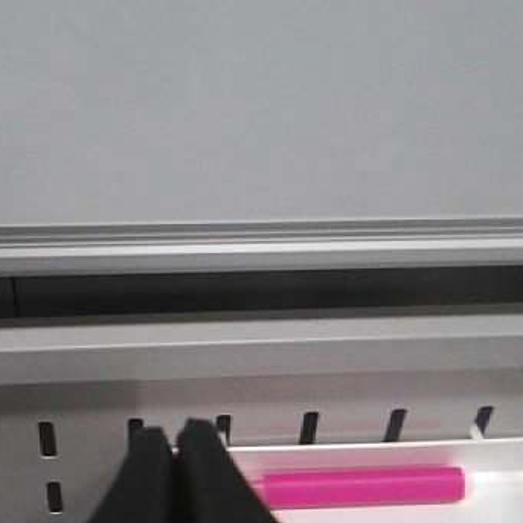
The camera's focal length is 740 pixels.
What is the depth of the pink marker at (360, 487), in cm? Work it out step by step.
True span ≈ 1.8 cm
Edges: (360, 468), (361, 507)
Apparent span = sqrt((361 - 360)^2 + (507 - 468)^2) = 39 px
Depth = focal length * true span / apparent span = 740 * 1.8 / 39 = 34.2 cm
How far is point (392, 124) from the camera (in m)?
0.26
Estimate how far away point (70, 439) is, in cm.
34.8
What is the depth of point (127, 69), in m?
0.24
